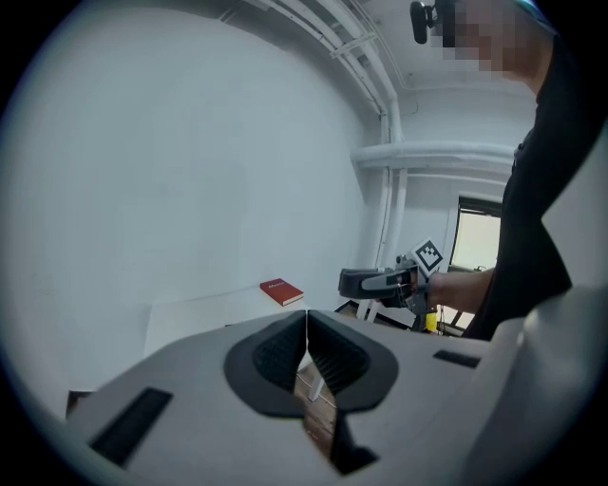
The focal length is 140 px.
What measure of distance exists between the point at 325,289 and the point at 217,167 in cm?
141.7

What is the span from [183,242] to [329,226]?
1121 millimetres

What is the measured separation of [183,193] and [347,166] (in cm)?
142.3

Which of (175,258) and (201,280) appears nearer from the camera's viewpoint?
(175,258)

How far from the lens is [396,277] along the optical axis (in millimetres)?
263

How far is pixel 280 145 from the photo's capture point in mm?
823

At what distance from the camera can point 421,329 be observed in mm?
950

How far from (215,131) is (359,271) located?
89.2 centimetres

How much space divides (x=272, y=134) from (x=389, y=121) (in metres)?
1.487

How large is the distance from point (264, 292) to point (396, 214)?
1464 mm

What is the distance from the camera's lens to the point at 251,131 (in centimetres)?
67.5

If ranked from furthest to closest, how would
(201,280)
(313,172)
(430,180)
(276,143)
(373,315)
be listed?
(373,315)
(430,180)
(313,172)
(276,143)
(201,280)

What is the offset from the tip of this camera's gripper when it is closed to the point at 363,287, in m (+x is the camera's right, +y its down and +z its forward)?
(0.117, 0.043, 0.177)

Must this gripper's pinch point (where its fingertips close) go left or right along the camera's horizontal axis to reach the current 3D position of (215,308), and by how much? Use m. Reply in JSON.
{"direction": "left", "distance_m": 0.463}

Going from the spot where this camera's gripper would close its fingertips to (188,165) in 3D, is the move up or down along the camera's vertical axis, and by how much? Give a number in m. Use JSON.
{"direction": "up", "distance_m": 0.416}

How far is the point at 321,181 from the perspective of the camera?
1144 millimetres

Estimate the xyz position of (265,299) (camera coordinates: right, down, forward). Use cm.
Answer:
(-22.9, 33.4, 78.3)

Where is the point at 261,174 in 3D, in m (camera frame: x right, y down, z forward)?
(-0.258, -0.408, 0.789)

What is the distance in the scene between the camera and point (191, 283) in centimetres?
62.7

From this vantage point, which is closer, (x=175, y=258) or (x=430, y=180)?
(x=175, y=258)

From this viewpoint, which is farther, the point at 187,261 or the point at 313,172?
the point at 313,172

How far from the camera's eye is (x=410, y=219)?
1395 millimetres

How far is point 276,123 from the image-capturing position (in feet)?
2.508

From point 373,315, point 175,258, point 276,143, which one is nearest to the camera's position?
point 175,258

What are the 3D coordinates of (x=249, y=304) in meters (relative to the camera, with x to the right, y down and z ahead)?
(-0.302, 0.339, 0.715)

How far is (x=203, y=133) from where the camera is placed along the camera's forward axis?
0.516 m

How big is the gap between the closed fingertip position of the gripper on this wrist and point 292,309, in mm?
693
